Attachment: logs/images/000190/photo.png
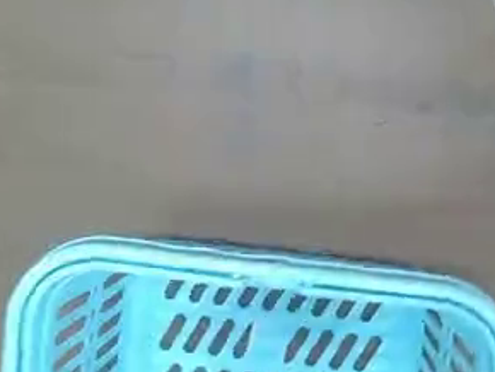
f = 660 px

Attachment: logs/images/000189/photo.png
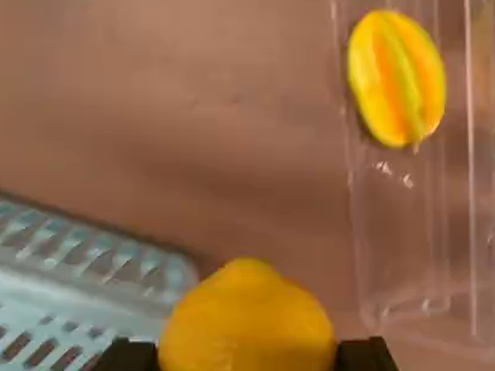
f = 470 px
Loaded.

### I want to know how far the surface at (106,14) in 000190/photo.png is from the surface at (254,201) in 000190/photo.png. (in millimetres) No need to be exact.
202 mm

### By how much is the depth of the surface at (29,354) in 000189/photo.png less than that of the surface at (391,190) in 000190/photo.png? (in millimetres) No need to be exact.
147 mm

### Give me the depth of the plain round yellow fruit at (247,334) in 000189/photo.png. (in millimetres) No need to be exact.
125 mm

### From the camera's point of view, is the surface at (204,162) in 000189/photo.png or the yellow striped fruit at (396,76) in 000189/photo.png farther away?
the surface at (204,162) in 000189/photo.png

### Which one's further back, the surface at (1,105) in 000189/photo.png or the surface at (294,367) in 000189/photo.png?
the surface at (1,105) in 000189/photo.png

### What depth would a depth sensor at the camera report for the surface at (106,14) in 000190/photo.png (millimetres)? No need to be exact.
571 mm

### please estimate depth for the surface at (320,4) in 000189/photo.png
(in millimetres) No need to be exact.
374 mm

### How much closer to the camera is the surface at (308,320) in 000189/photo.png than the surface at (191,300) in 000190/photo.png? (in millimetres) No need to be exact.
460 mm

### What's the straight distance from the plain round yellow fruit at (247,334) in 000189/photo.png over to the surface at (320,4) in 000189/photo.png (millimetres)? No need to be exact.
316 mm

